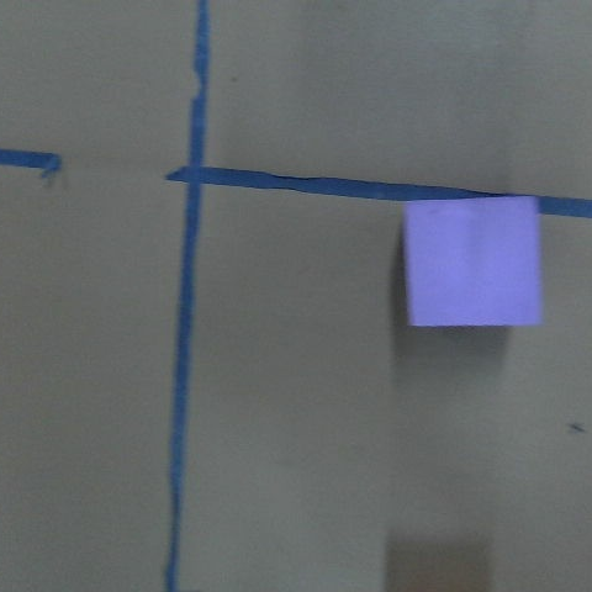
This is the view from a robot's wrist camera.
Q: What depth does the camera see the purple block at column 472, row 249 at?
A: About 27 centimetres.
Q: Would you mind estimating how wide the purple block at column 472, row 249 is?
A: About 6 centimetres.
